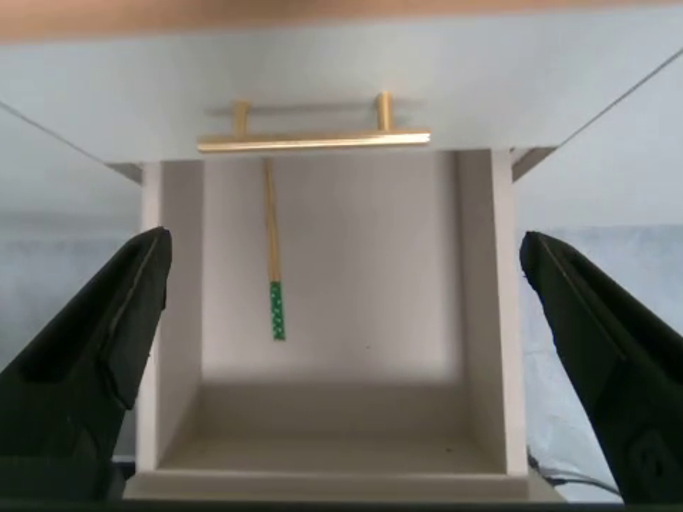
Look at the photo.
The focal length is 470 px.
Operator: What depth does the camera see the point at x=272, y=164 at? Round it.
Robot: About 57 centimeters
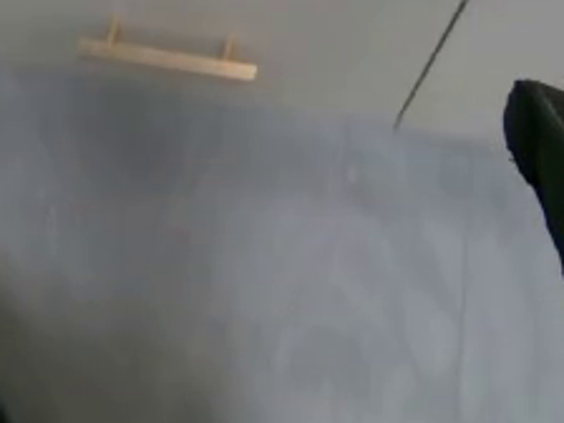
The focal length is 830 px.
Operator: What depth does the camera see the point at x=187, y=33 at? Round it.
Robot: About 66 centimeters
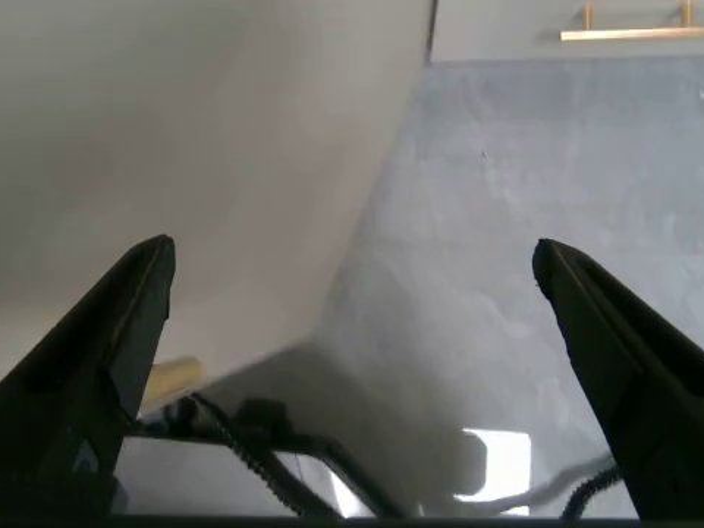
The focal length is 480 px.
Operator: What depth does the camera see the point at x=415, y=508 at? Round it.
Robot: About 71 centimeters
